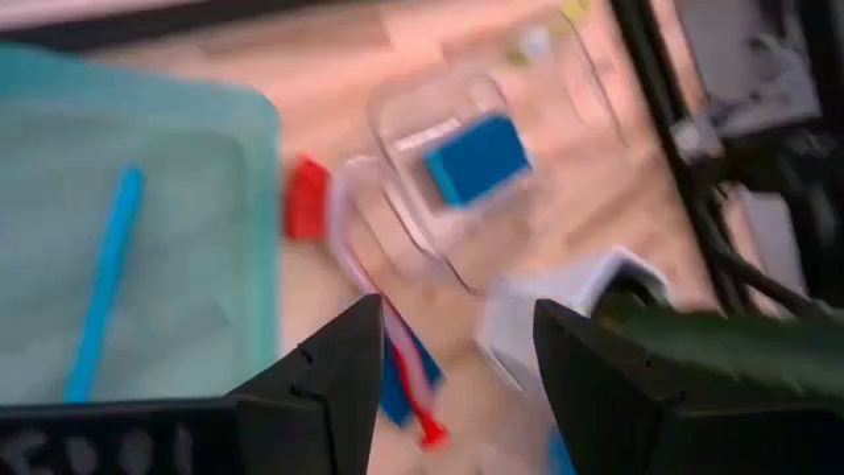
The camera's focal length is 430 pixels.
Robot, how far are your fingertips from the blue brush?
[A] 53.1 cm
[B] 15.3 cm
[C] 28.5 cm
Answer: [C]
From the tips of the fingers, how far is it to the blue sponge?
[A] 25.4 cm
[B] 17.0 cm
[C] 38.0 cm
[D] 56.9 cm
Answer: [C]
